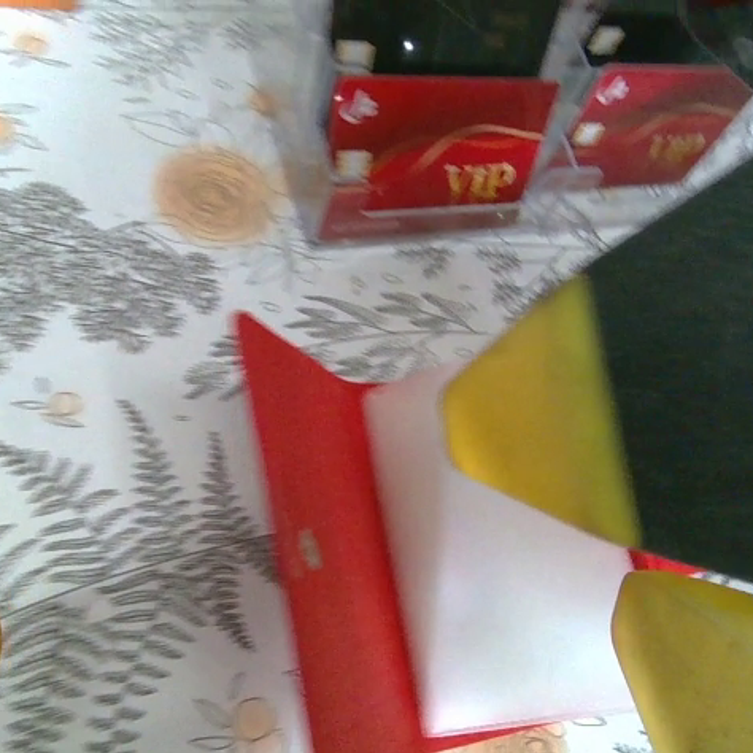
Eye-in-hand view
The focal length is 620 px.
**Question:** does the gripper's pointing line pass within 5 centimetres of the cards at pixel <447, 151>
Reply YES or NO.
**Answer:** NO.

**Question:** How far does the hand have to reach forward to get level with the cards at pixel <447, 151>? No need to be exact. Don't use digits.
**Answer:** Sixteen centimetres.

